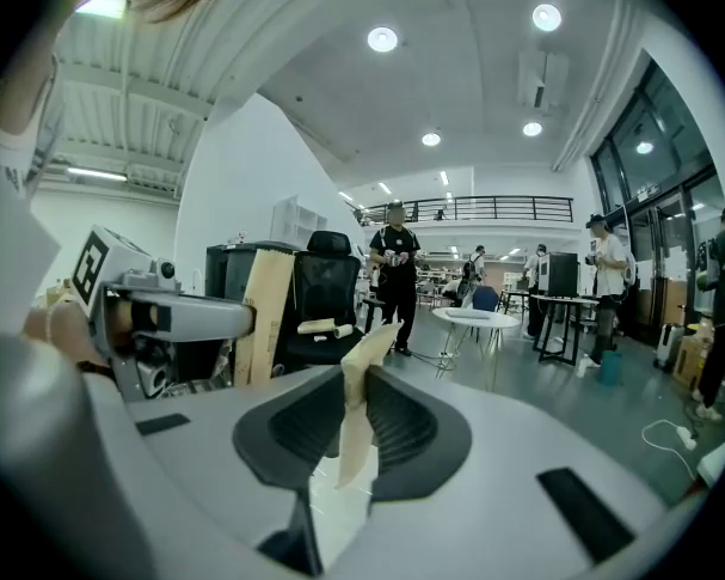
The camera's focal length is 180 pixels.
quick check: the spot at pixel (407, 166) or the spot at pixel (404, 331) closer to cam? spot at pixel (404, 331)
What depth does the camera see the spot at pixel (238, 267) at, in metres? 1.13
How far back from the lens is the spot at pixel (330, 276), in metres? 1.32
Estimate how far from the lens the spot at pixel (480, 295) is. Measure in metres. 2.42
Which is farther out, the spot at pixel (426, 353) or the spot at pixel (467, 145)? spot at pixel (467, 145)
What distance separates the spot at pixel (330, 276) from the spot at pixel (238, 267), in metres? 0.68
